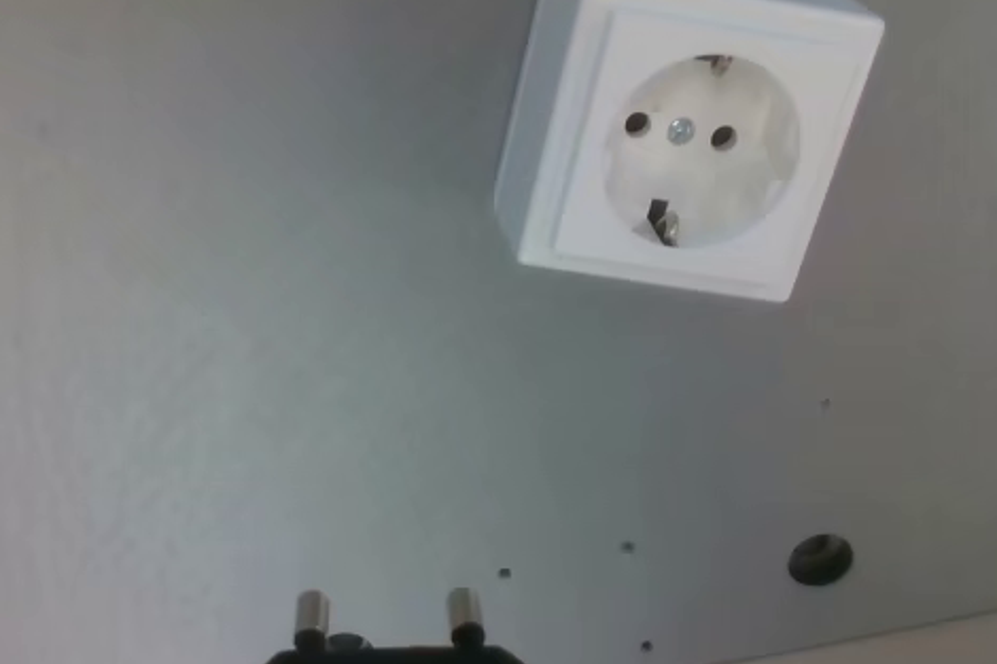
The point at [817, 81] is 52mm above the table.
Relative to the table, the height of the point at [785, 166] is 50mm.
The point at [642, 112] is 35mm above the table.
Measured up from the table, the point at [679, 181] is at 35mm.
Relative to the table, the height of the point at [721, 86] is 38mm.
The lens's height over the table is 310mm.
